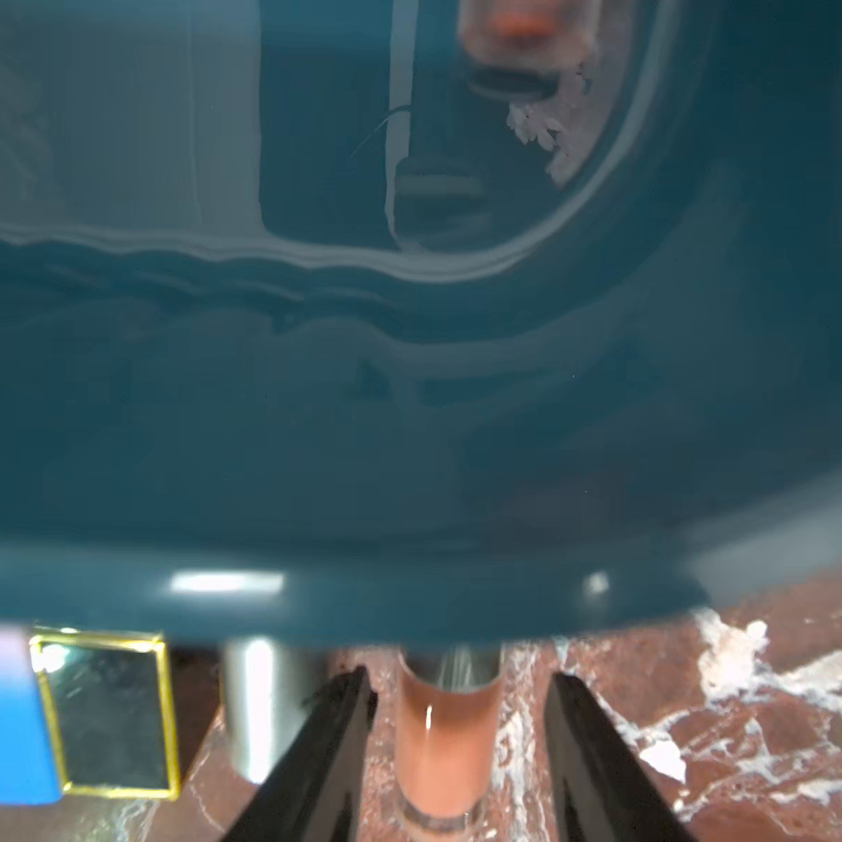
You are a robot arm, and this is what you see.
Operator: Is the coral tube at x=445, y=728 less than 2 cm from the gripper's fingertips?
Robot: Yes
